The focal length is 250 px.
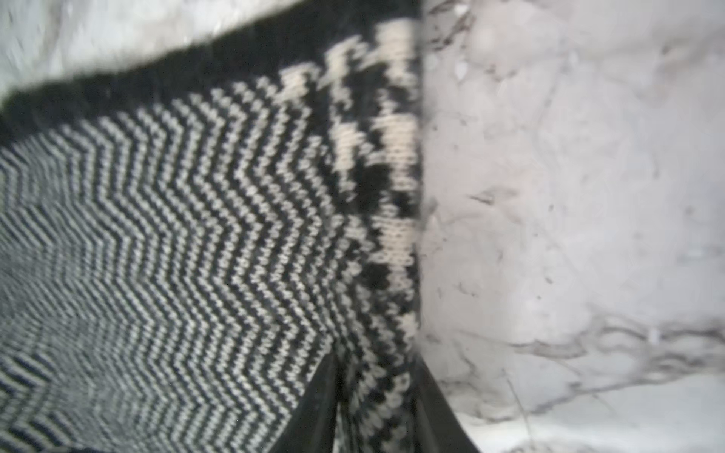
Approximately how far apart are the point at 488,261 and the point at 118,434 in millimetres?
224

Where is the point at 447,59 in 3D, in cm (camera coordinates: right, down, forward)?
(2.6, -4.9, 7.9)

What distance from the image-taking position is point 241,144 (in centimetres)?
9.6

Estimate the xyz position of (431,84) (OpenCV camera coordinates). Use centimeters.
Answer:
(2.2, -4.2, 8.2)

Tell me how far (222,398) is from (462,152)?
14.6cm

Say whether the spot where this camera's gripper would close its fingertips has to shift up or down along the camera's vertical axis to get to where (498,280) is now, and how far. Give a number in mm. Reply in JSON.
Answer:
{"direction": "up", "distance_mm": 33}

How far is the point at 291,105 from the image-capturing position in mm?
88

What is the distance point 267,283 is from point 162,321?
0.212 feet

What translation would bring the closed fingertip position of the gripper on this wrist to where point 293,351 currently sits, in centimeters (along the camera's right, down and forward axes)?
(-3.0, -0.1, 1.1)

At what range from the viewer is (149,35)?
107mm

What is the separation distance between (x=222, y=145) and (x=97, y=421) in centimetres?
18.3

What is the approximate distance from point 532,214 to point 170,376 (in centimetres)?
17.5

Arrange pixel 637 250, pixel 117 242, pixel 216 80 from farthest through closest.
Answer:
pixel 117 242 > pixel 216 80 > pixel 637 250

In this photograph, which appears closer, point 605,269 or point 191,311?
point 605,269

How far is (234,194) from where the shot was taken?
0.327ft

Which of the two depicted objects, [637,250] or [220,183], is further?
[220,183]

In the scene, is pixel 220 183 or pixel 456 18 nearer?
pixel 456 18

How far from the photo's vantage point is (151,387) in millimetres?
133

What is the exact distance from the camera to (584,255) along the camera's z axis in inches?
3.04

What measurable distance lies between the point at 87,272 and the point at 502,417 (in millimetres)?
200

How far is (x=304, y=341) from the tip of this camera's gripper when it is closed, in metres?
0.027

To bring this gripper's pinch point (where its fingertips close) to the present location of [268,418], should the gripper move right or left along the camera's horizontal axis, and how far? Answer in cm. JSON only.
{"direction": "left", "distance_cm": 4.4}

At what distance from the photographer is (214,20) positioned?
9.7 centimetres

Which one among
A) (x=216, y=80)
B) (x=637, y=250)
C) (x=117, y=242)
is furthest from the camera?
(x=117, y=242)

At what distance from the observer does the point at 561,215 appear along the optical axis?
7.7cm

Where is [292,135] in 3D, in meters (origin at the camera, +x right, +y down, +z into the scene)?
(-0.025, -0.030, 0.090)

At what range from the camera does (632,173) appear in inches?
2.79
